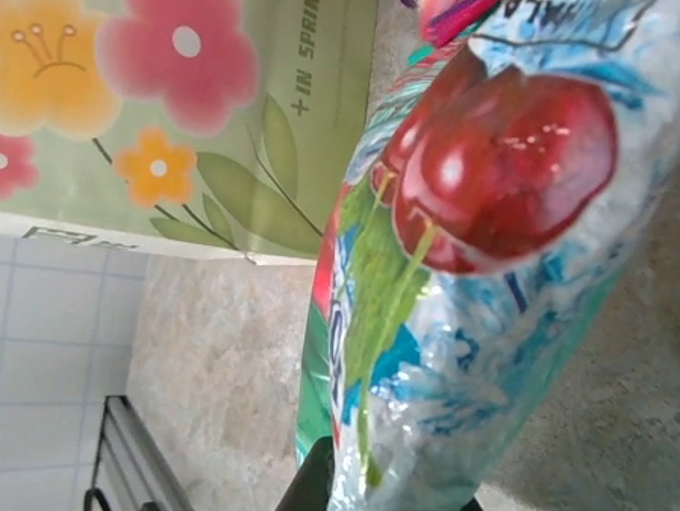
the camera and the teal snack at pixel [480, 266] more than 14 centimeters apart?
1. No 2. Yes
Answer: 1
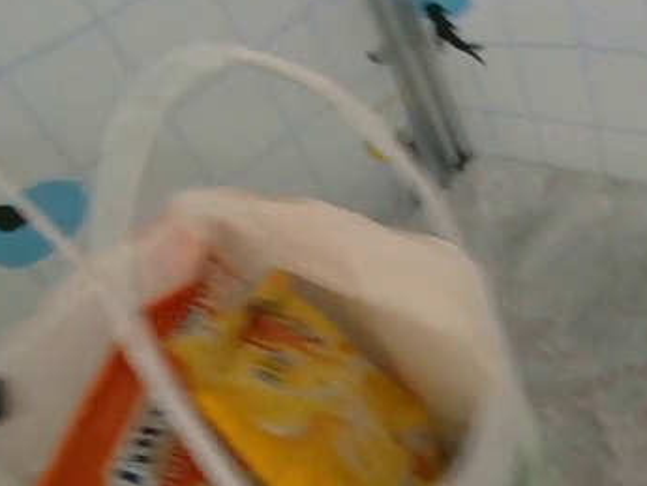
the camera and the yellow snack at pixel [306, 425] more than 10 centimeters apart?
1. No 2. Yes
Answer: 2
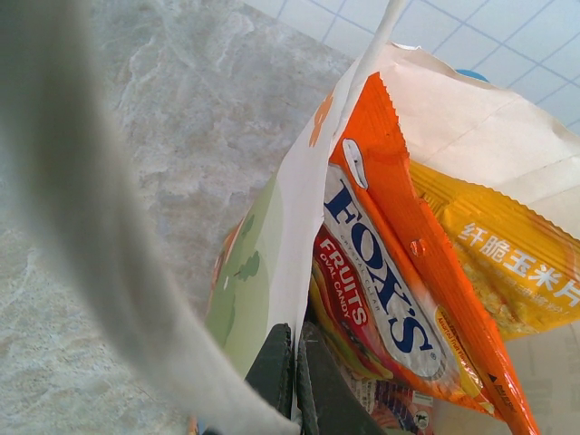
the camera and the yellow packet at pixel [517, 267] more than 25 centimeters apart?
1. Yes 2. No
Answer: 2
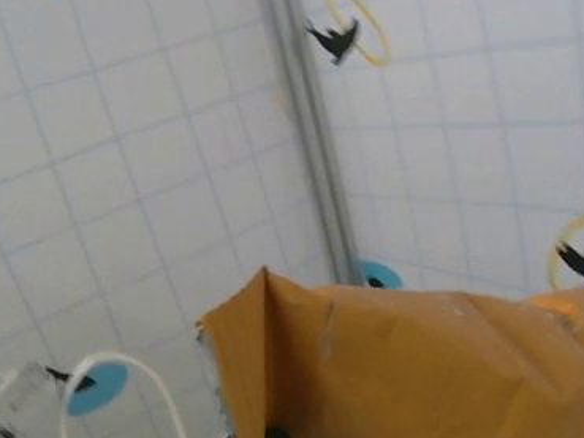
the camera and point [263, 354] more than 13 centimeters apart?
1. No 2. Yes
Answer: 1
